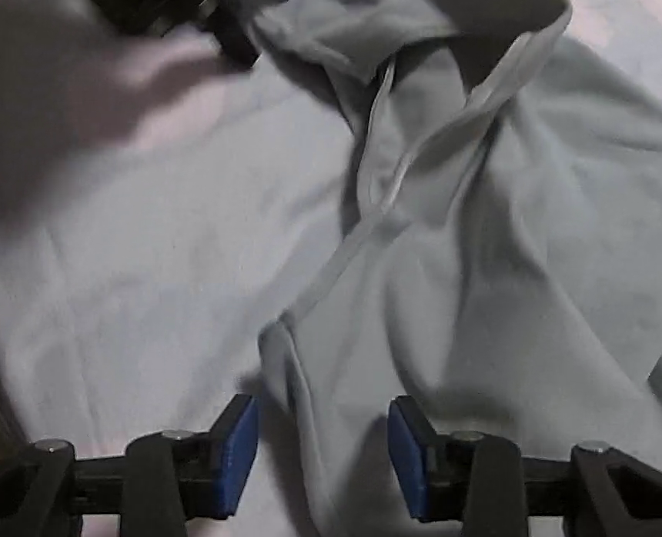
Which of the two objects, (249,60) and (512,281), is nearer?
(512,281)

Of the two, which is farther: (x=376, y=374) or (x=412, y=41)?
(x=412, y=41)

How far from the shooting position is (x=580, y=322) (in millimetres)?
170

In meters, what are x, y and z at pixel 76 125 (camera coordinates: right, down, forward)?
(-0.109, -0.061, 0.225)

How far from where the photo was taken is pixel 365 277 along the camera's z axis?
0.188 meters

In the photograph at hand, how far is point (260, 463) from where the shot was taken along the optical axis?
0.606ft

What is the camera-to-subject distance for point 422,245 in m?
0.197

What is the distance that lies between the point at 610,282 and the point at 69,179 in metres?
0.225

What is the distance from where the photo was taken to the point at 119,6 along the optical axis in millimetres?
163

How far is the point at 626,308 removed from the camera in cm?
21.6

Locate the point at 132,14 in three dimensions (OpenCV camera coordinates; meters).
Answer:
(-0.064, -0.082, 0.166)

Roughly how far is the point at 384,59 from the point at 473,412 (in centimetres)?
15.3

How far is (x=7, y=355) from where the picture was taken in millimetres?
183

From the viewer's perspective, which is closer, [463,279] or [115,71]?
[463,279]

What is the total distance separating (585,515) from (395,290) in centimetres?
11.8

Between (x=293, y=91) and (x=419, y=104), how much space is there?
2.43 inches

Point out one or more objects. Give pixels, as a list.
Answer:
- grey garment (529, 231)

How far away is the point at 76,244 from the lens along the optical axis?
0.204m
